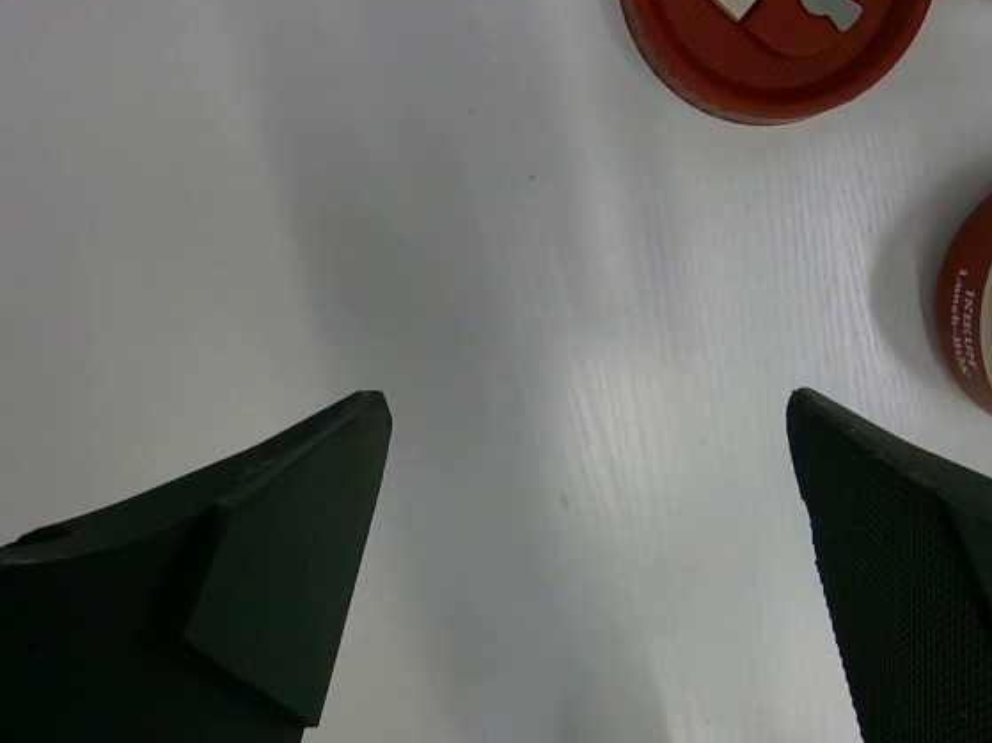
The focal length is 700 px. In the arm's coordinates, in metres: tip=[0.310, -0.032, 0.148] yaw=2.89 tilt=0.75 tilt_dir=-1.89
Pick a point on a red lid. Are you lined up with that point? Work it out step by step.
Red lid: pixel (774, 2)
Going straight down, the gripper lands at: (565, 327)
Error right in the image ≈ 0.075 m
Error up in the image ≈ 0.119 m
Image right, in the arm's axes = (cos(yaw), sin(yaw)) = (cos(2.89), sin(2.89)) = (-0.969, 0.249)
Image up, in the arm's axes = (-sin(yaw), cos(yaw)) = (-0.249, -0.969)
Move = error right × image right + error up × image up = 0.075 × (-0.969, 0.249) + 0.119 × (-0.249, -0.969) = (-0.102, -0.097) m
Target = tip + move = (0.310, -0.032) + (-0.102, -0.097) = (0.208, -0.129) m
Length of the move = √((-0.102)² + (-0.097)²) = 0.141 m
Lined up (within 0.02 m)? 0.141 ≥ 0.02, so no
